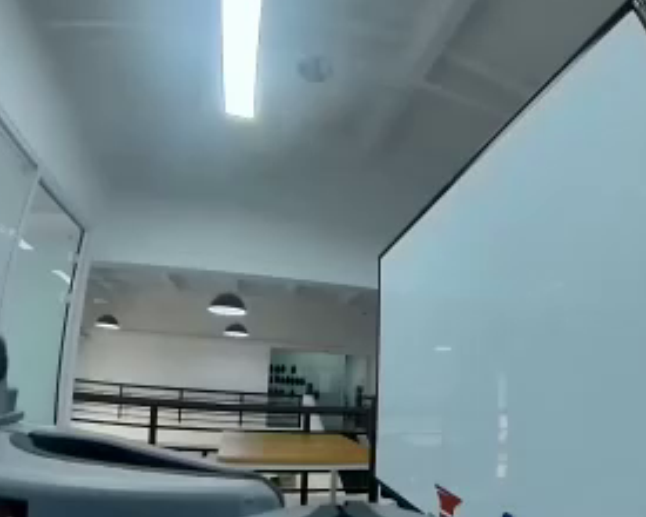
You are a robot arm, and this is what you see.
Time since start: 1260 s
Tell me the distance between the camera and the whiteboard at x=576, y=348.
0.46 m
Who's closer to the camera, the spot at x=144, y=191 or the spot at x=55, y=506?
The spot at x=55, y=506
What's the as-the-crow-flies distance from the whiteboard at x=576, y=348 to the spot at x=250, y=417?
4.01 m
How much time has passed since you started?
1260 s
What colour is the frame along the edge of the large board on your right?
Black
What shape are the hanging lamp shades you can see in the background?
Dome-shaped
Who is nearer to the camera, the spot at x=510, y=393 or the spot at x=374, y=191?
The spot at x=510, y=393
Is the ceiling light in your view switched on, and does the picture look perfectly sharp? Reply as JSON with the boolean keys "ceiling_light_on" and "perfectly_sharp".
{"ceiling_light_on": true, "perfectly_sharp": false}
